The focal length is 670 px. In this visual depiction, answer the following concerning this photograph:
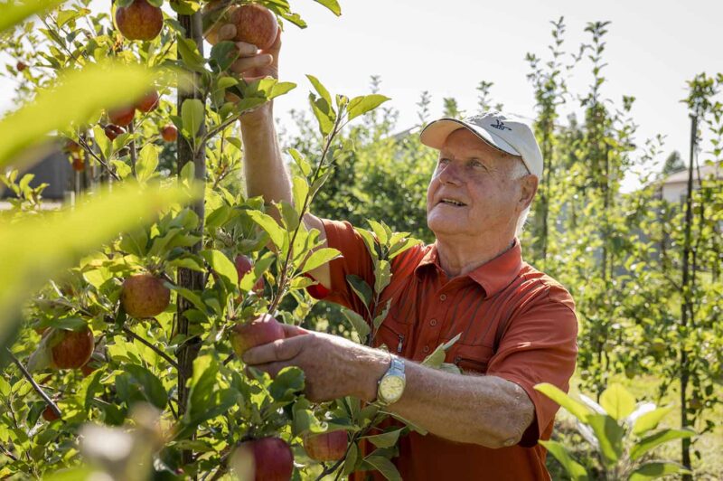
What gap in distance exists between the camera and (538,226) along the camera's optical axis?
6371 millimetres

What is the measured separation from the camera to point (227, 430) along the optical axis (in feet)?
3.87

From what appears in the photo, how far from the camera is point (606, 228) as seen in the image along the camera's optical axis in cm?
518

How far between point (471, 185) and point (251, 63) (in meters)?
1.11

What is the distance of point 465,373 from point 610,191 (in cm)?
441

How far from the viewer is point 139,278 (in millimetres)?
1142

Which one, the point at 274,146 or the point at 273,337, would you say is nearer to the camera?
the point at 273,337

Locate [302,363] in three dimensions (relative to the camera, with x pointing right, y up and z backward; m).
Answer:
(-0.10, -0.22, -1.18)

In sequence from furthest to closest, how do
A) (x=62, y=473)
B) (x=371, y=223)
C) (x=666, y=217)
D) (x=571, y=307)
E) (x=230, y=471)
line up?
(x=666, y=217) → (x=571, y=307) → (x=371, y=223) → (x=230, y=471) → (x=62, y=473)

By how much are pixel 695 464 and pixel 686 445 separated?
2.33 feet

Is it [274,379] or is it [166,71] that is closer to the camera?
[274,379]

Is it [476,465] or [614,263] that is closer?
[476,465]

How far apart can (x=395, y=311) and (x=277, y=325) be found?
1029 mm

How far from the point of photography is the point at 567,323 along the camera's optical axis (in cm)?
192

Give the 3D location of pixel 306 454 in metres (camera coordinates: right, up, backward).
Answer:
(-0.12, -0.46, -1.42)

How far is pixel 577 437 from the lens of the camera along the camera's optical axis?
5.93 meters

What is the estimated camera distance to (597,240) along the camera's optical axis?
17.5 ft

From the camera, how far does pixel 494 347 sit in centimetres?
198

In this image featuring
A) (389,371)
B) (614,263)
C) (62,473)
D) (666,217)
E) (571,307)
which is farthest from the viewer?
(614,263)

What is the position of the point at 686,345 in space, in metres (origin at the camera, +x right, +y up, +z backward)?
(2.13, -0.69, -4.39)

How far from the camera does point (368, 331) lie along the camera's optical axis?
1.56 metres

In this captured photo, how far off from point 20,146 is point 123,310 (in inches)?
40.9

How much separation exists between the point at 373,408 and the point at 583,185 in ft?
16.7
